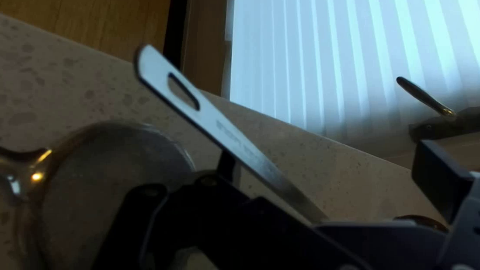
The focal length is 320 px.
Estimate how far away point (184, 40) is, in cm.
129.0
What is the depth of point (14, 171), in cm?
11.3
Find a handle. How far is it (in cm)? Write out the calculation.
Position in the image: (409, 86)
Edges: (397, 77), (456, 120)
Size in pixels = sqrt((456 - 397)**2 + (120 - 77)**2) = 73 px
True size ~ 11.6 cm
Depth = focal length * true size / size in pixels = 320 * 11.6 / 73 = 50.8 cm
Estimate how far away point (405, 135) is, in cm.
57.2
